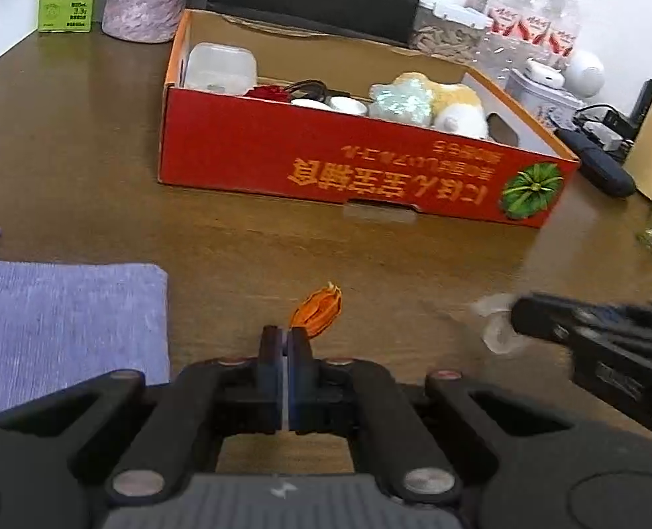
Find the real distance, not the image one, between the spot at pixel (x=23, y=213) and the spot at pixel (x=327, y=273). Report lengths in centimeters. Just the number. Answer: 18.8
Find the real distance, not the image one, between the spot at pixel (x=303, y=402) and the spot at pixel (x=470, y=199). Report lengths in centimeters. Just the number. Answer: 30.6
Find the real distance, not the image one, between the spot at pixel (x=2, y=182) and the spot at pixel (x=582, y=159). Report lengths in centimeters. Just the number. Answer: 62.5
Given the spot at pixel (x=330, y=251) and the spot at pixel (x=303, y=402), return the one farther from the camera. Answer: spot at pixel (x=330, y=251)
